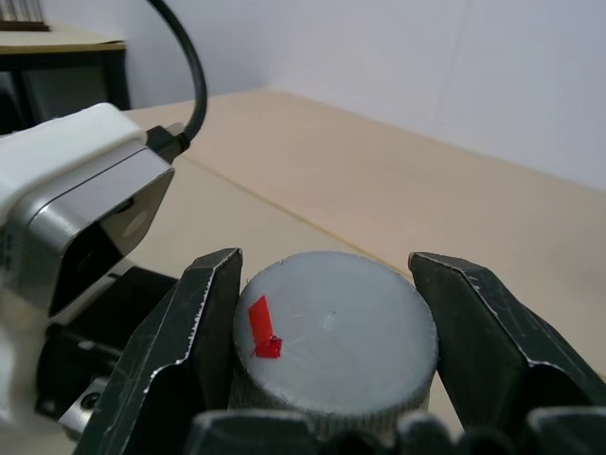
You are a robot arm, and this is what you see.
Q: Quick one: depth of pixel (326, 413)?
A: 6.7 cm
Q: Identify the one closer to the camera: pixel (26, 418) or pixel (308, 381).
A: Pixel (308, 381)
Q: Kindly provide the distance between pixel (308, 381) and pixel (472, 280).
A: 3.8 cm
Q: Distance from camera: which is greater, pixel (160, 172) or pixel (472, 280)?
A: Pixel (160, 172)
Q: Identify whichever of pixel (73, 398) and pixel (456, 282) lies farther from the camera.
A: Pixel (73, 398)
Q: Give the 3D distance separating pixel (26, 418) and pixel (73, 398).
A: 1.8 cm
